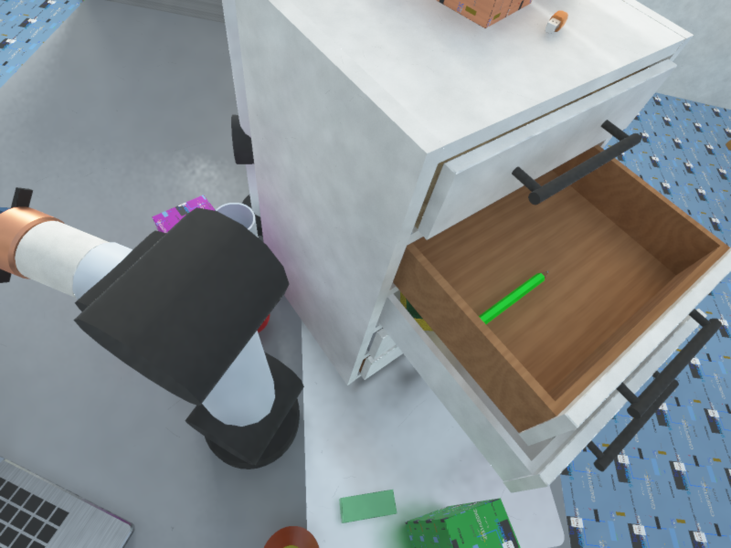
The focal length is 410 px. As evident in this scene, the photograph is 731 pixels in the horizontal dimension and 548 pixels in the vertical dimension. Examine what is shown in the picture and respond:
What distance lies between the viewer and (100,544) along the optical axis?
0.51 metres

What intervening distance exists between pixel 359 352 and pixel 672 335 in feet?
1.19

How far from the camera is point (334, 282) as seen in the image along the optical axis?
49.3 cm

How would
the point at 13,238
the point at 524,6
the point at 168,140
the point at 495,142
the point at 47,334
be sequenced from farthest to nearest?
the point at 168,140 > the point at 47,334 > the point at 13,238 > the point at 524,6 > the point at 495,142

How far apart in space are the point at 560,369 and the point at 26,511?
0.66 metres

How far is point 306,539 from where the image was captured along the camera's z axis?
0.42 m

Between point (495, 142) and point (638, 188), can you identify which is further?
point (638, 188)

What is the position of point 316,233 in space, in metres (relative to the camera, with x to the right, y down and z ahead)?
(-0.056, -0.046, 0.468)

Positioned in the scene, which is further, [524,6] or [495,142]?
[524,6]

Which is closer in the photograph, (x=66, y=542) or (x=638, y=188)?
(x=638, y=188)

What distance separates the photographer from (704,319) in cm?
40.2

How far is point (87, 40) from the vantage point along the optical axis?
1.03 m

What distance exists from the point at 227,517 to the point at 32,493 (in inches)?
9.69

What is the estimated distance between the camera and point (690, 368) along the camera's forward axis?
5.672ft

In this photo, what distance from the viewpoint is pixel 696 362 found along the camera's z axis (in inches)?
68.89

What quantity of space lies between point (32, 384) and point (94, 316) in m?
0.49

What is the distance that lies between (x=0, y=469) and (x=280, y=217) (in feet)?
1.60

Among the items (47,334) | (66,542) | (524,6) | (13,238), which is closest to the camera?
(524,6)

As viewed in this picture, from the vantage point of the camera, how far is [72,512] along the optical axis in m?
0.52

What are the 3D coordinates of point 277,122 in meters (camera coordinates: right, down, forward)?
(-0.089, -0.153, 0.417)

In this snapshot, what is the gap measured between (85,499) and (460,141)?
24.80 inches

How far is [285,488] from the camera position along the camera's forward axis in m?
0.58

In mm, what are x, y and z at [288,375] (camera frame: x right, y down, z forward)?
(-98, 130, 523)
